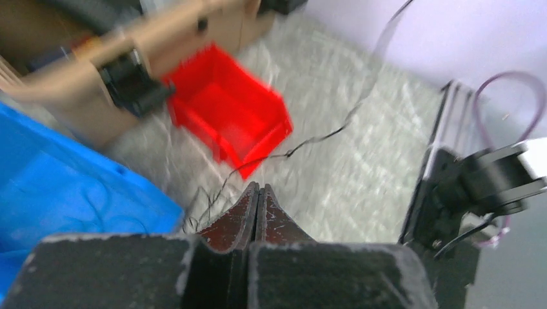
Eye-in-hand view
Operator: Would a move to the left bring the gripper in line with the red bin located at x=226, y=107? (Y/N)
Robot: Y.
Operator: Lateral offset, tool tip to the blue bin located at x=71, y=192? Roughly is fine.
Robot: Left: 269mm.
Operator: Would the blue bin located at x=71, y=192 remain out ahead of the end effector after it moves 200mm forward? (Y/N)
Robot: N.
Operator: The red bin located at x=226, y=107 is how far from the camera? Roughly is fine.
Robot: 478mm.
